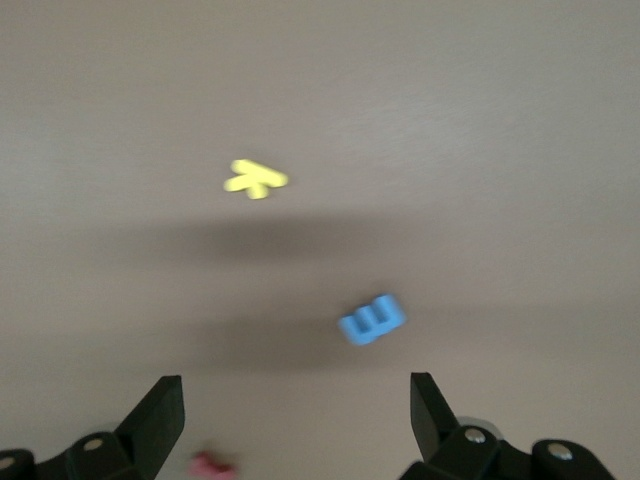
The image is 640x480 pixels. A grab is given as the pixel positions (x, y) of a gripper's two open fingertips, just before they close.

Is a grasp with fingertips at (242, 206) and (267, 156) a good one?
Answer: Yes

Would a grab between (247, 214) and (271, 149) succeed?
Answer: Yes

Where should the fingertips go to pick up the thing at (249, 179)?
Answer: [[248, 211], [268, 151]]

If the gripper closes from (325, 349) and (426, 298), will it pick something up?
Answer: Yes

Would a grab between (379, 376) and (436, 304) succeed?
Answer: No

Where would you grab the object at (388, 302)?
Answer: [[335, 334], [411, 303]]

